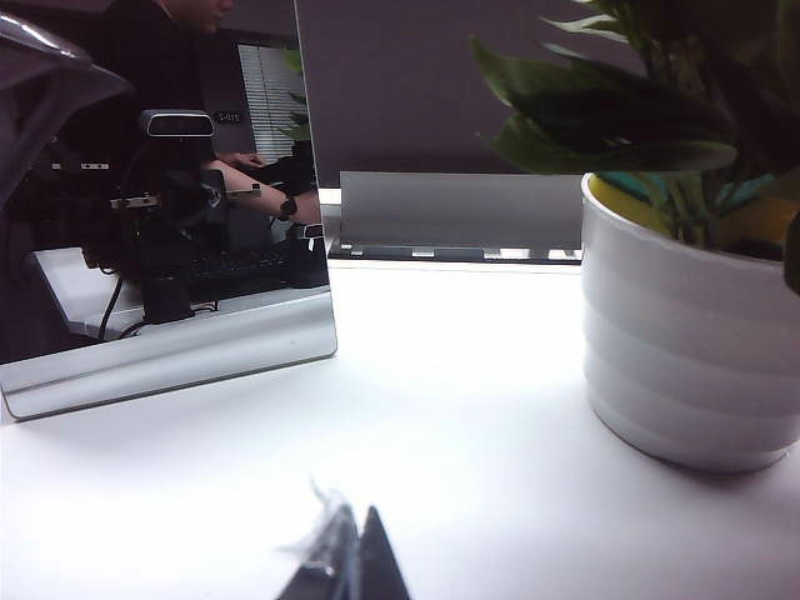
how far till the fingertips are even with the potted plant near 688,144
12.3 centimetres
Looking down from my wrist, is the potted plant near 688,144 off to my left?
no
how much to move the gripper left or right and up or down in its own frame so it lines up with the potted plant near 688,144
right 9.8 centimetres, up 3.4 centimetres
